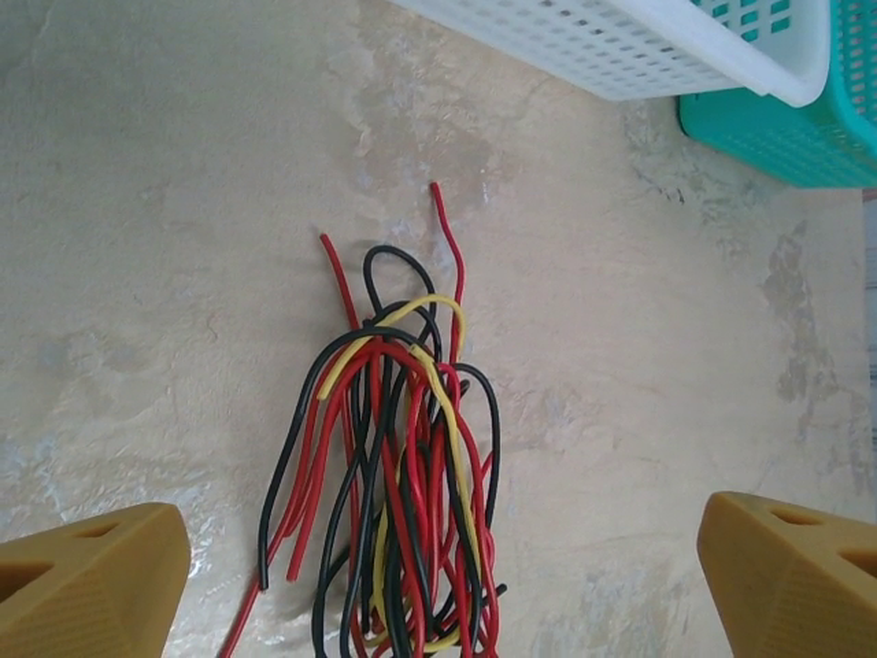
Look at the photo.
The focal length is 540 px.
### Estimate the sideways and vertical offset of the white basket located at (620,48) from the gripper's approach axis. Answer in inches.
3.3 inches to the right, 3.1 inches up.

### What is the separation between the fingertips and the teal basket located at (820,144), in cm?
38.0 centimetres.

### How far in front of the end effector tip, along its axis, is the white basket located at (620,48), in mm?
206 millimetres.

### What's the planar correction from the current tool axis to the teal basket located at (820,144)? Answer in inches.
9.7 inches to the right, 1.1 inches up.

